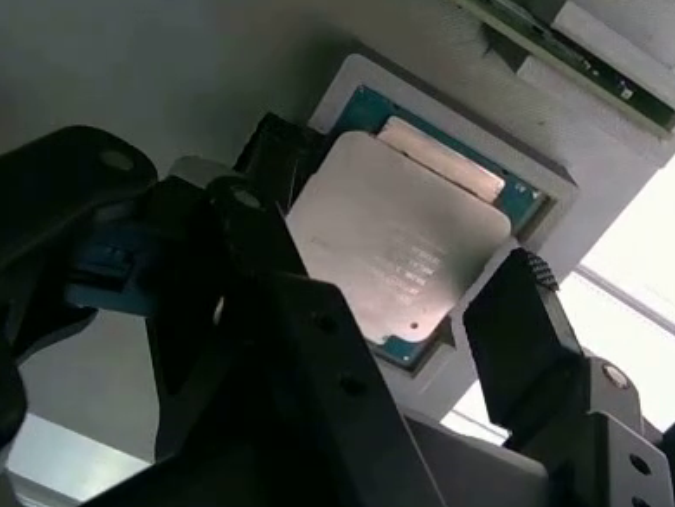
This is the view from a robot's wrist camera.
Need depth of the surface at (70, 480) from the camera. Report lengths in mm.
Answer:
Roughly 214 mm.
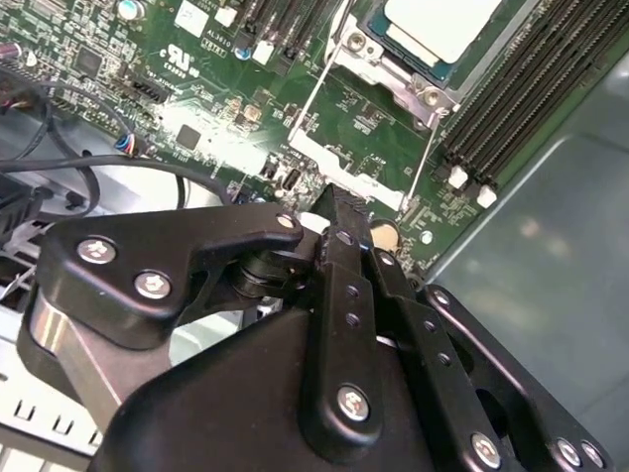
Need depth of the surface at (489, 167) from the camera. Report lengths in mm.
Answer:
Roughly 217 mm.
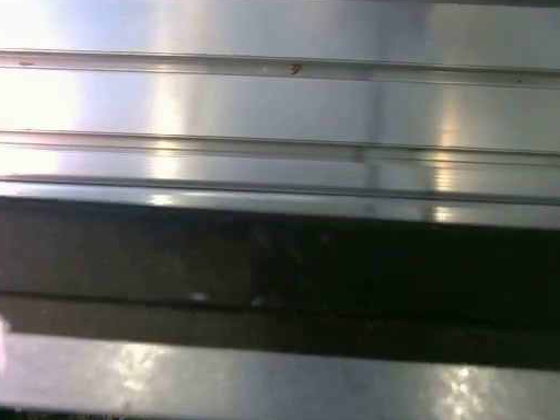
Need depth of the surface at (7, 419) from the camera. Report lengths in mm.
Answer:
Roughly 176 mm.
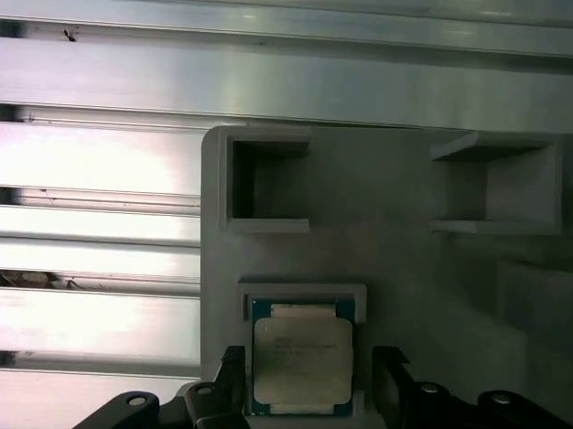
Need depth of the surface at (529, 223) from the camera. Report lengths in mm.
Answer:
Roughly 132 mm.
